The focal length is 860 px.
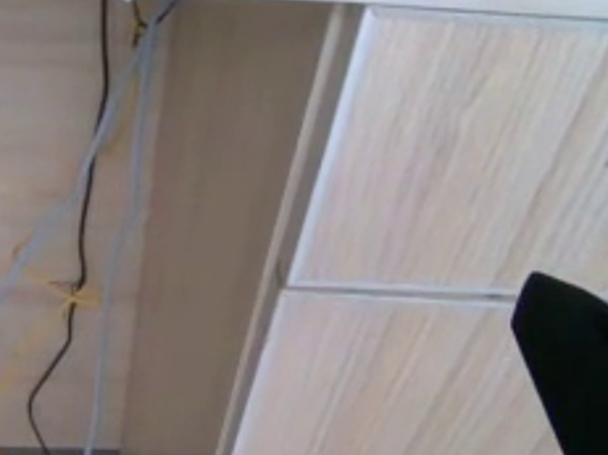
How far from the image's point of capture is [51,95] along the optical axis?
0.866 metres

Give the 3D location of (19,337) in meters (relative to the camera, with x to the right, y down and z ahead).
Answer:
(-0.349, 0.136, 1.071)

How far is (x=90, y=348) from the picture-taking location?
109.6 cm

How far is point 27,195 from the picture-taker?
93.6 cm

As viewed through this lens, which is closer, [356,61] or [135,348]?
[356,61]

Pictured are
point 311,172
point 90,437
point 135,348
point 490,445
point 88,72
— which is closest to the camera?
point 311,172

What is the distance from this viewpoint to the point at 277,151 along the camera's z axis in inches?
14.26

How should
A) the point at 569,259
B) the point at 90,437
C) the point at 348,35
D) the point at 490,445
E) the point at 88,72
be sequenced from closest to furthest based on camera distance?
the point at 348,35 < the point at 569,259 < the point at 490,445 < the point at 88,72 < the point at 90,437

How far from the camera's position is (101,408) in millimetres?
1172

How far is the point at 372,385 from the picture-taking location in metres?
0.427

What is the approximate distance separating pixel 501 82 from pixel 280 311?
4.91 inches

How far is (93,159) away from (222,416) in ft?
1.756

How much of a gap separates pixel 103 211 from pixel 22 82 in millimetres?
173

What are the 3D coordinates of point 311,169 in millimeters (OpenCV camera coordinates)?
(3, -20, 334)

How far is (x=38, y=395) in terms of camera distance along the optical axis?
114.4 centimetres

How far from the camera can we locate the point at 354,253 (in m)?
0.366

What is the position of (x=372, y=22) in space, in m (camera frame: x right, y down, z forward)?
(0.020, -0.063, 0.297)

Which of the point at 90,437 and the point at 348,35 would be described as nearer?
the point at 348,35

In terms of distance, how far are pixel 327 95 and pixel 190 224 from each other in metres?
0.292

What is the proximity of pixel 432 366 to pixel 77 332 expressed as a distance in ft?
2.415

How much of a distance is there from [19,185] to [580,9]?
724 mm

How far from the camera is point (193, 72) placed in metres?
0.644

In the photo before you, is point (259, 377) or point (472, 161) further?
point (259, 377)
